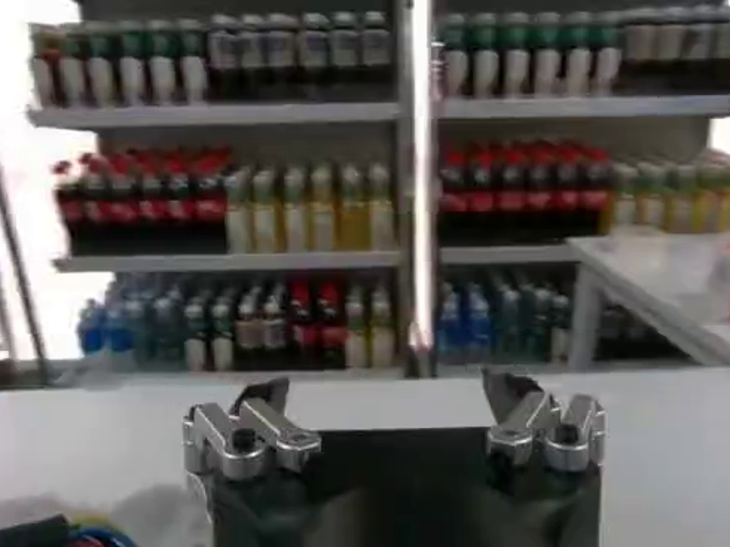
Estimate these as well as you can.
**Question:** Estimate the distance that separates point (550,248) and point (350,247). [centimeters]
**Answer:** Roughly 49.8 cm.

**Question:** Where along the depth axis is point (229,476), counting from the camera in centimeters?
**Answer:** Roughly 13.0 cm.

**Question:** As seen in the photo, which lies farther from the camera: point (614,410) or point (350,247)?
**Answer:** Point (350,247) is more distant.

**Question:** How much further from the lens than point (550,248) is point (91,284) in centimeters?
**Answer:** Roughly 87.4 cm.

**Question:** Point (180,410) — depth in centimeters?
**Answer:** Around 48.8 cm.

